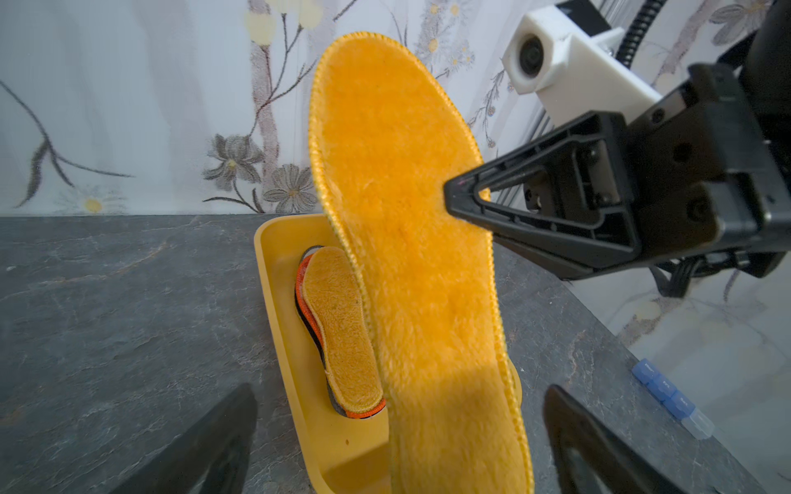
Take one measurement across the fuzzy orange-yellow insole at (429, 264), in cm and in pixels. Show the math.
Real span ≈ 6.1 cm
Edges: (356, 276), (492, 255)
Span in pixels = sqrt((492 - 356)^2 + (276 - 255)^2) = 138 px
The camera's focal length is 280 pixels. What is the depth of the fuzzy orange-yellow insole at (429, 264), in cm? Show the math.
Distance = focal length * real span / span in pixels = 280 * 6.1 / 138 = 12.4 cm
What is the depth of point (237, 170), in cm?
47.8
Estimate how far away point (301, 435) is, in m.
0.217
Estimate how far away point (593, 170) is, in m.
0.120
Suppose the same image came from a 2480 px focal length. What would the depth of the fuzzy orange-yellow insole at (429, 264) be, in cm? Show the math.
Distance = focal length * real span / span in pixels = 2480 * 6.1 / 138 = 109.6 cm
